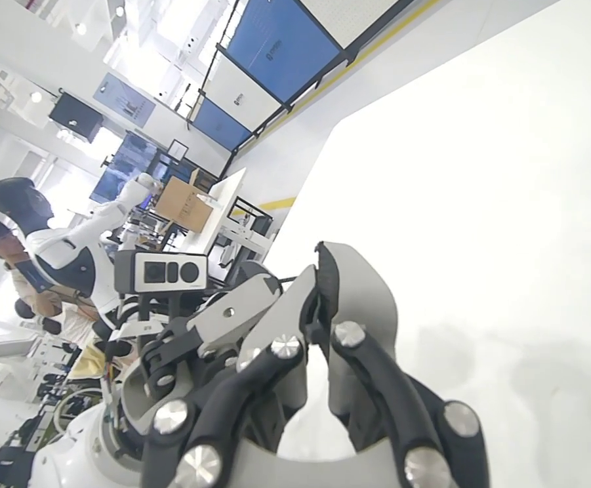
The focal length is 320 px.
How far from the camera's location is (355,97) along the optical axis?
7.802 feet

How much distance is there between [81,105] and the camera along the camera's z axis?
4.565 metres

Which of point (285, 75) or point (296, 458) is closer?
point (296, 458)

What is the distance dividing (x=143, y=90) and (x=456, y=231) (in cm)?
537.6

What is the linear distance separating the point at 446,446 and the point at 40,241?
1863 millimetres

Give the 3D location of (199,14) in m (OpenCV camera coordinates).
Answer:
(-1.301, -3.213, 4.595)

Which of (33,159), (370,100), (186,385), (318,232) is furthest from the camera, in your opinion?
(33,159)

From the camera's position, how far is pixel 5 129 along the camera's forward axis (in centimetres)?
449.5

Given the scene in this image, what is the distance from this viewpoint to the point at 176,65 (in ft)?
16.047

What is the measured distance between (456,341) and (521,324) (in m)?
0.051

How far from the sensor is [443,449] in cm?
6.0

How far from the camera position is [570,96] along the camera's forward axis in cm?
25.6

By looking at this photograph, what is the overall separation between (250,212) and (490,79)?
228.7 cm

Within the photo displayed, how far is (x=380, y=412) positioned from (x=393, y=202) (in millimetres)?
362

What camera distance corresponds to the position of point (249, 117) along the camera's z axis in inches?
178.03

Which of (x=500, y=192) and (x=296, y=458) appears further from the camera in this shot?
(x=296, y=458)

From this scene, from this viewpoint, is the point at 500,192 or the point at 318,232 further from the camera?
the point at 318,232

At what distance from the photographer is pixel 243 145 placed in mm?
5055

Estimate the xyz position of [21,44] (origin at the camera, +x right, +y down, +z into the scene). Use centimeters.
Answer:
(-310.5, -226.9, 390.2)

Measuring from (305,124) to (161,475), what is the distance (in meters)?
3.259

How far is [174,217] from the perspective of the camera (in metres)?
1.697

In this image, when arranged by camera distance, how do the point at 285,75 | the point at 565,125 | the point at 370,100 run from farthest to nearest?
the point at 285,75 > the point at 370,100 > the point at 565,125

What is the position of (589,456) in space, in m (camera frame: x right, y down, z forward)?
(0.163, 0.118, 0.137)
